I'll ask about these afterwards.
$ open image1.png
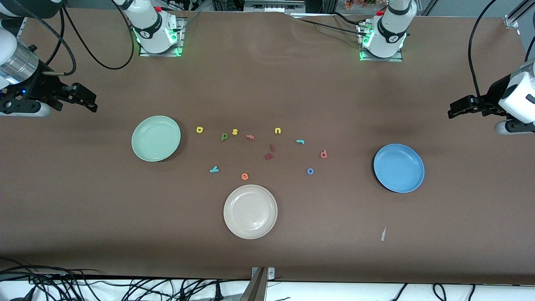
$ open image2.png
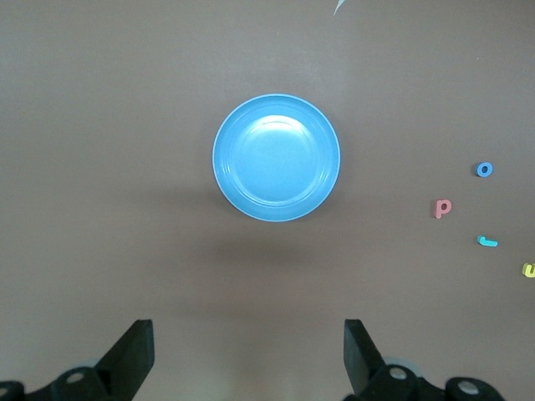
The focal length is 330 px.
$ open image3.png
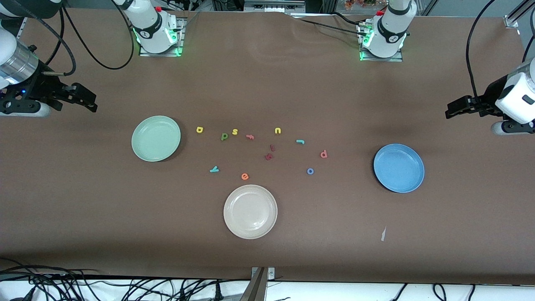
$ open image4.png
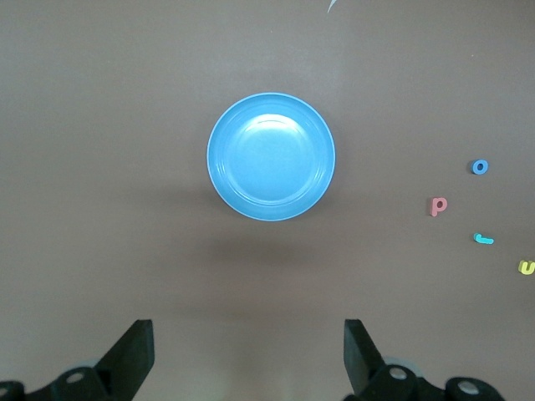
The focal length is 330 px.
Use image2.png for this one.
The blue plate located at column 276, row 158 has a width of 19.9 cm.
